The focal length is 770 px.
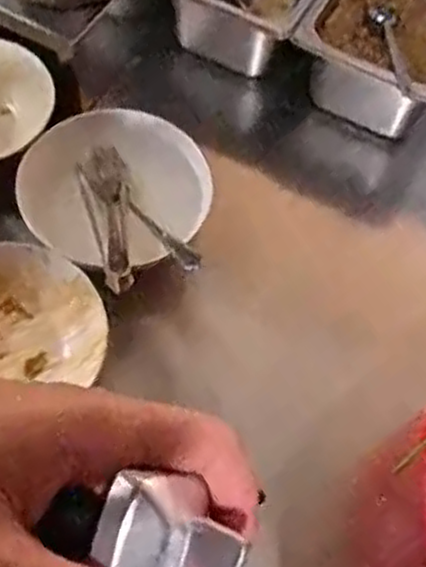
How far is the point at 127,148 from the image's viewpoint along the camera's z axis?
71.8 cm

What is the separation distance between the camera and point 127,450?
24.1cm

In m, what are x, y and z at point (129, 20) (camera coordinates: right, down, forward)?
(-0.090, -0.284, 0.822)

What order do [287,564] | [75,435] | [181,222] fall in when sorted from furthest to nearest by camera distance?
[181,222] → [287,564] → [75,435]

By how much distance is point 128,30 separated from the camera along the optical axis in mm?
831

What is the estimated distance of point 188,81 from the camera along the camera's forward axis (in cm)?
88.3

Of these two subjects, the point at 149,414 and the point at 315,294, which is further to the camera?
the point at 315,294

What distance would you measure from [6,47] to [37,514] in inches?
24.01

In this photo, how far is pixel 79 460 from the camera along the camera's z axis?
23.7 centimetres

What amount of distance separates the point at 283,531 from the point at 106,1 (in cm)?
52.7

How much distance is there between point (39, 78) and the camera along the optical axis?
29.30 inches

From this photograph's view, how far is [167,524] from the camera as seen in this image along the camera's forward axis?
0.23 metres

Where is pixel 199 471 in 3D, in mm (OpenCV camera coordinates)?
(-4, 60, 246)

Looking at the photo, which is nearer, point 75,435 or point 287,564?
point 75,435

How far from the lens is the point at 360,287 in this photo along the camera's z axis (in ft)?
2.40

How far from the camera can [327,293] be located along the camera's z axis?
2.324ft

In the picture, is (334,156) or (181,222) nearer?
(181,222)

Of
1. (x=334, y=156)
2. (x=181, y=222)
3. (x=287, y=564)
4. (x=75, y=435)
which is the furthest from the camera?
(x=334, y=156)

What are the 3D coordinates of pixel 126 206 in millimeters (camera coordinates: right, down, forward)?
(-78, -69, 689)

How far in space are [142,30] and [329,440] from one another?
0.48 metres

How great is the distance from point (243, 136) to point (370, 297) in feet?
0.95

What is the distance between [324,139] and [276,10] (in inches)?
6.04

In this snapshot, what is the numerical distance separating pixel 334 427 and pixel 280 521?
8.9 cm
